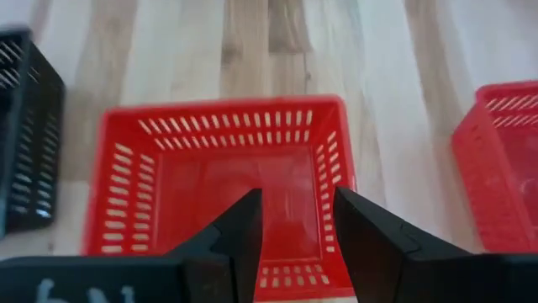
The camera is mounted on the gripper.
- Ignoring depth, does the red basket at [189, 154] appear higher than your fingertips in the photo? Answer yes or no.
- yes
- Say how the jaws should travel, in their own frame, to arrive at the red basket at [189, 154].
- 7.9 cm to the left / 2.2 cm down / 11.2 cm forward
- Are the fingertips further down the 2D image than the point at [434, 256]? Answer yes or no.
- no
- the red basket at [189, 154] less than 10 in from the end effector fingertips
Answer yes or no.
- yes
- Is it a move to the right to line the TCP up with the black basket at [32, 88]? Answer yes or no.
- no
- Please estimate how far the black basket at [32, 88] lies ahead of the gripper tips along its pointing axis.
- 10.7 cm
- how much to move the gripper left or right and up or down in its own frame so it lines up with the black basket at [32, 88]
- 18.8 cm to the left / 3.1 cm up
